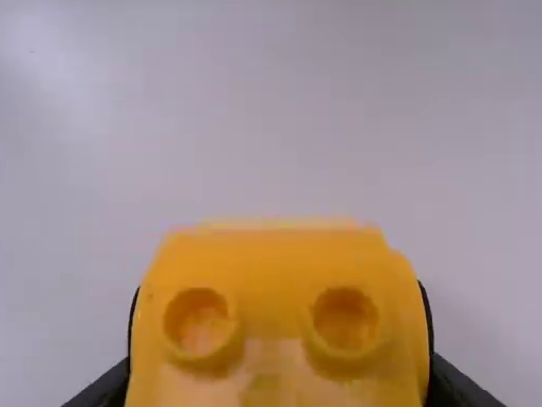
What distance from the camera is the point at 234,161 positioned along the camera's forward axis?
5.79 inches

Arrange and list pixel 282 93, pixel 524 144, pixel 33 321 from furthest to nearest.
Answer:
pixel 282 93 > pixel 524 144 > pixel 33 321

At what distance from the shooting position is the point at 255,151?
15.0 centimetres

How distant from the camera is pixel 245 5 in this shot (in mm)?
214

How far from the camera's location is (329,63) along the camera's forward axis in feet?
0.591

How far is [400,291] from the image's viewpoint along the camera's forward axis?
70 millimetres

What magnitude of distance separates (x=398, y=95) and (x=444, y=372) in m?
0.116

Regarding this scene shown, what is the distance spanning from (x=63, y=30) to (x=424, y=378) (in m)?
0.218

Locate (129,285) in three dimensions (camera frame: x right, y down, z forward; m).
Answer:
(-0.040, 0.023, 0.119)

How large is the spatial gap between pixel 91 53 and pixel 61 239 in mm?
103

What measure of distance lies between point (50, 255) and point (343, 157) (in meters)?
0.099

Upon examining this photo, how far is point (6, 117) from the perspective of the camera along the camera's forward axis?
16.8 centimetres

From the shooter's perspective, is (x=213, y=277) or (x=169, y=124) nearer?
(x=213, y=277)

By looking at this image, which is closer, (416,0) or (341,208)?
(341,208)

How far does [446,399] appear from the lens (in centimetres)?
7.4

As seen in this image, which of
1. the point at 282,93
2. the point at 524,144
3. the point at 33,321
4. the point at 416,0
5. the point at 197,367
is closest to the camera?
the point at 197,367

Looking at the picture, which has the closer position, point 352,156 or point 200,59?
point 352,156

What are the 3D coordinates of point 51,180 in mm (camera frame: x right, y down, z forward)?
(-76, -8, 145)

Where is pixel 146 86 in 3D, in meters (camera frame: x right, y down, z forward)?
(-0.051, -0.048, 0.176)

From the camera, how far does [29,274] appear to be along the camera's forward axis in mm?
123

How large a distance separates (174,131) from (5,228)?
0.211ft

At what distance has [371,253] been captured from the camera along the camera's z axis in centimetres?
7.1

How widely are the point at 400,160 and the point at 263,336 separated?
0.100 m
